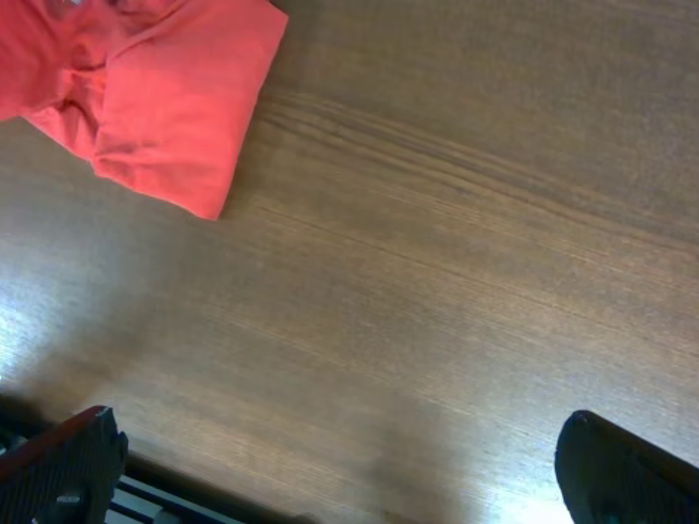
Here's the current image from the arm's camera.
**Question:** To get the tool pointing straight at the red fabric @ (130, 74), which way do I go and by how much? Reply in plain English.
**Answer:** 16.9 centimeters left and 5.1 centimeters up to line up with the red fabric.

**Question:** The red fabric — how far ahead of the fingertips along the approach axis? Reply in plain English.
**Answer:** About 33.1 centimeters along the axis.

